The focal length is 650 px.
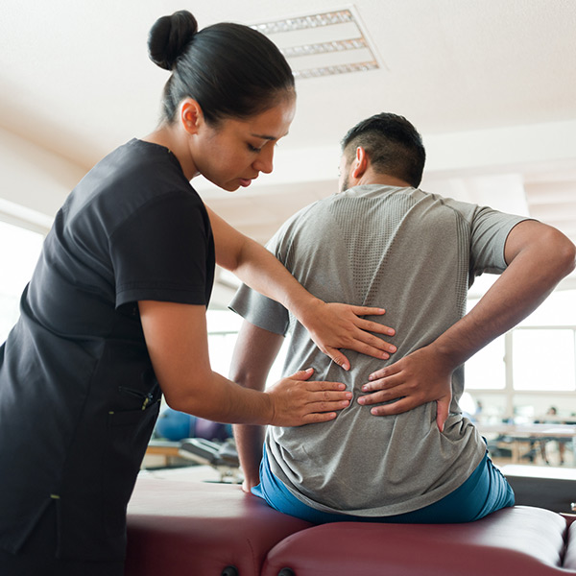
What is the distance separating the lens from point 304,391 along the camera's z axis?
127 cm

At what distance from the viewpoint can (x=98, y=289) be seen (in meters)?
0.95

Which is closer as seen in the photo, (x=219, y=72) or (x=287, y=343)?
(x=219, y=72)

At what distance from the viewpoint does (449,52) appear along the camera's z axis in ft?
13.8

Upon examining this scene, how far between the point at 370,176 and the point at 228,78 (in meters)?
0.64

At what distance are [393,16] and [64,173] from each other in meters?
3.80

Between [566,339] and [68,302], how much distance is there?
12.9 meters

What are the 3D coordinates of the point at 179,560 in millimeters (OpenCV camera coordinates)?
(-185, 463, 1099)

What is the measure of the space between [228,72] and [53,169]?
5.62 metres

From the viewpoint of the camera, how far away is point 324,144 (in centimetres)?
591

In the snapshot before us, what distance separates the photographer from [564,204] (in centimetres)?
796

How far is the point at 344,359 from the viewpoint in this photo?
128 cm

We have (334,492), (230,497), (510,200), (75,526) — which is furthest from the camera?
(510,200)

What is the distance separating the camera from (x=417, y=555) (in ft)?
3.26

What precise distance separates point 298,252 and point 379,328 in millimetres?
278

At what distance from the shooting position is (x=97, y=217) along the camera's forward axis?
94 cm

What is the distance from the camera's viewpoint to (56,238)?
1006mm

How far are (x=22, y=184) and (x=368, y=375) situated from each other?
5.21 metres

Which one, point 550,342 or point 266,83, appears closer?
point 266,83

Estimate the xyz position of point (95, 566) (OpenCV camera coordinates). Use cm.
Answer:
(-28, 40, 93)

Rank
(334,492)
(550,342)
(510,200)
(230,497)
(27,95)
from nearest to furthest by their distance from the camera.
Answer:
(334,492), (230,497), (27,95), (510,200), (550,342)

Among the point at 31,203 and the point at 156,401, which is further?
the point at 31,203

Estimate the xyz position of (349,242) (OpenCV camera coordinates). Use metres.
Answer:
(0.13, -0.10, 1.36)
